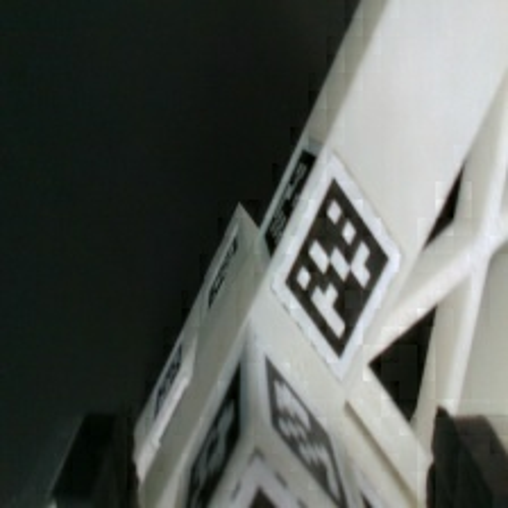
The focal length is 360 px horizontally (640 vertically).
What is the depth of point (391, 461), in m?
0.122
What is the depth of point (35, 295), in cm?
18.9
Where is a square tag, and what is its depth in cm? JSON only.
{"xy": [336, 264], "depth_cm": 10.1}
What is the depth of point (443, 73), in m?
0.098
